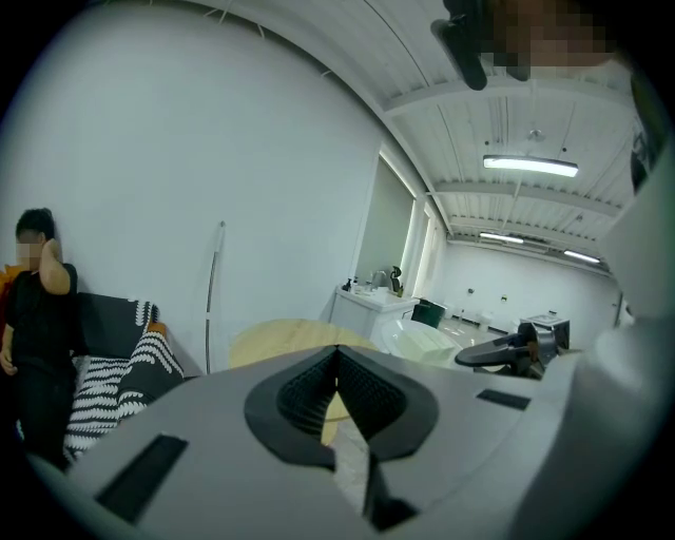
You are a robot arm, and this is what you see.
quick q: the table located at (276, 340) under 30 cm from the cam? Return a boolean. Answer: False
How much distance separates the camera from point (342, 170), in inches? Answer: 49.3 in.
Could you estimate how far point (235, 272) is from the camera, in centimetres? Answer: 86.1 cm.
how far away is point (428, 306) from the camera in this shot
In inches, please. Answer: 78.2 in.
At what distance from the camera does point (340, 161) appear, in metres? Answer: 1.219 m.
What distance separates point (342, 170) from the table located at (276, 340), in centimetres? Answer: 135.2 cm.
